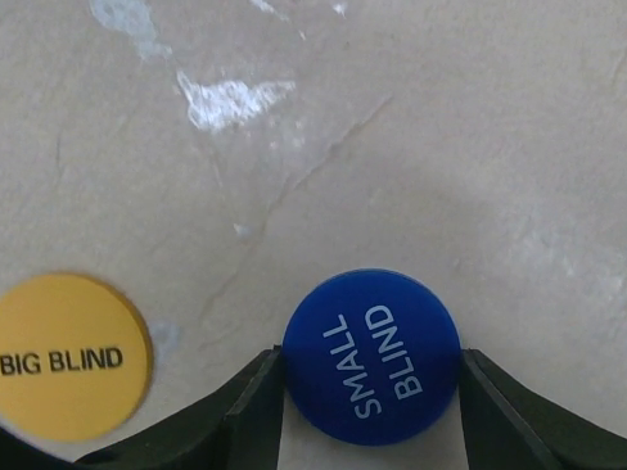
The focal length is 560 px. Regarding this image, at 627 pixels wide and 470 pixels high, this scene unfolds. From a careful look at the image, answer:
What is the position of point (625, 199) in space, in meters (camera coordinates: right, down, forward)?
(0.084, -0.009, 0.141)

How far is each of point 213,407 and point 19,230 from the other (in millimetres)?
97

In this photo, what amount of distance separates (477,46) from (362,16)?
1.23 inches

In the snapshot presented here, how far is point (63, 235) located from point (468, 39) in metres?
0.123

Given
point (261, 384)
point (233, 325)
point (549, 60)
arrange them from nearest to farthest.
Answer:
point (261, 384) < point (549, 60) < point (233, 325)

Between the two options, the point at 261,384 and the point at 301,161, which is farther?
the point at 301,161

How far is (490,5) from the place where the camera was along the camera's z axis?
0.459ft

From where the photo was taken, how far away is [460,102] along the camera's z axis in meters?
0.144

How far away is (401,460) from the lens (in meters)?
0.157

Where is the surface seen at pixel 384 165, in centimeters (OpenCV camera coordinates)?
(1.9, -1.9, 14.8)

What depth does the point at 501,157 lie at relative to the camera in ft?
0.472

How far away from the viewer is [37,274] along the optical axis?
16.5cm

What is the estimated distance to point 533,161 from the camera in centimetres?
14.3

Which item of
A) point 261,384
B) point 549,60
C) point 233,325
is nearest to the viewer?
point 261,384

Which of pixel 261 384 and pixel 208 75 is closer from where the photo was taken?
pixel 261 384

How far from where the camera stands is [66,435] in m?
0.168

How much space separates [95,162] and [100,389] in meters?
0.063

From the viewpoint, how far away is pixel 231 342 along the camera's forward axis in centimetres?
16.0

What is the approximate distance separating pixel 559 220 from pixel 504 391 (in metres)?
0.062

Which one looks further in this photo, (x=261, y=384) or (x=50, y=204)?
(x=50, y=204)

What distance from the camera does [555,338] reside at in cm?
14.8

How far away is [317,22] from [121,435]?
0.420 ft

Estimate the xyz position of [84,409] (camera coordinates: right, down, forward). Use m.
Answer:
(-0.064, 0.049, 0.166)
